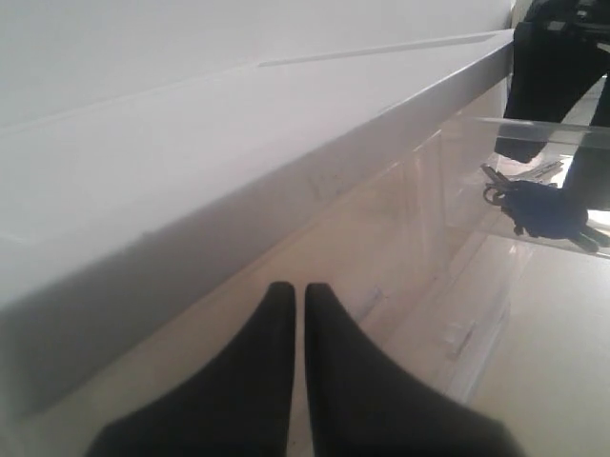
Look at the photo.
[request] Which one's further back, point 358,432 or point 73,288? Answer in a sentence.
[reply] Point 73,288, it's more distant.
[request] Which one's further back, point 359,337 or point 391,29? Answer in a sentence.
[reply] Point 391,29, it's more distant.
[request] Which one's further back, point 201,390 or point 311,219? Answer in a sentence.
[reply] Point 311,219, it's more distant.
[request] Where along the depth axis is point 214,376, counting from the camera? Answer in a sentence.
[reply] It's roughly 7.2cm from the lens.
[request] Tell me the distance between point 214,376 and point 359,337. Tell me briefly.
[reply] Somewhere around 2.6cm.
